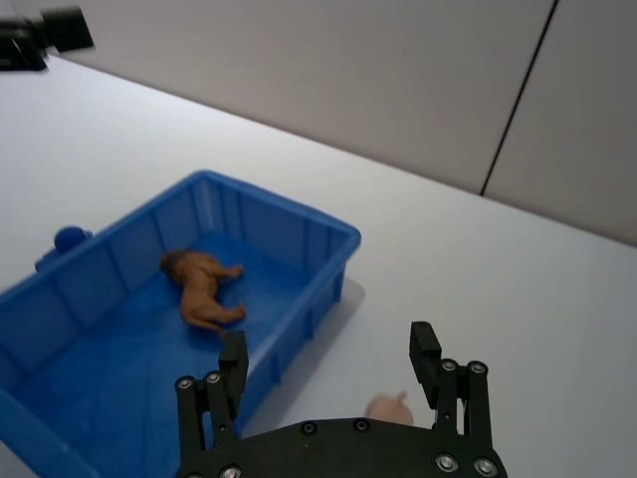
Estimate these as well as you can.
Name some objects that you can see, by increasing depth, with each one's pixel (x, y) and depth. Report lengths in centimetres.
1. blue plastic object: [95, 344]; 31.2 cm
2. brown lion figurine: [199, 274]; 32.9 cm
3. blue plastic object: [68, 238]; 34.9 cm

